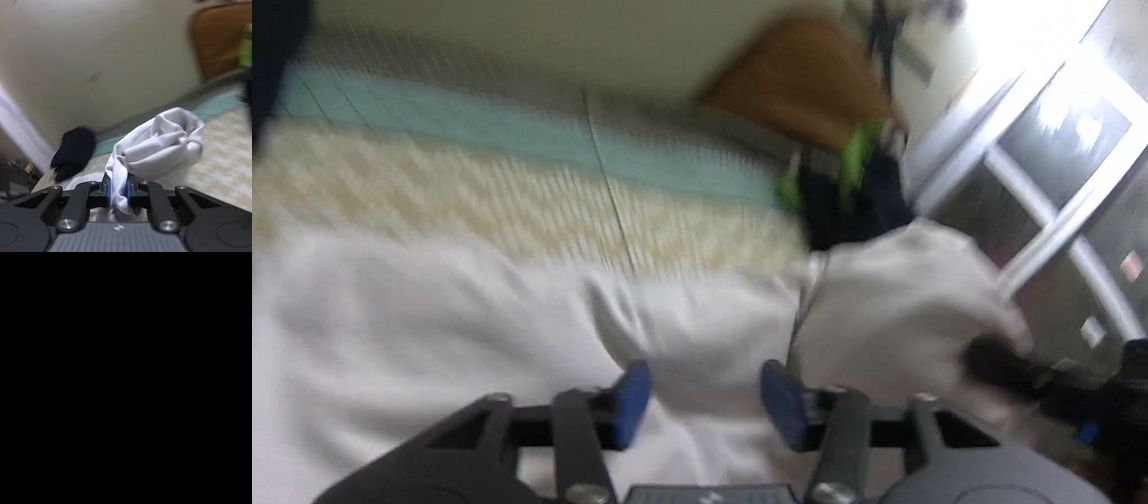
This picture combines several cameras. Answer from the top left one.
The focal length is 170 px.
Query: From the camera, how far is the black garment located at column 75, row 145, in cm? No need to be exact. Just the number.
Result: 56
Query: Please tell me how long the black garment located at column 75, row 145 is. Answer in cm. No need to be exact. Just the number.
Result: 21
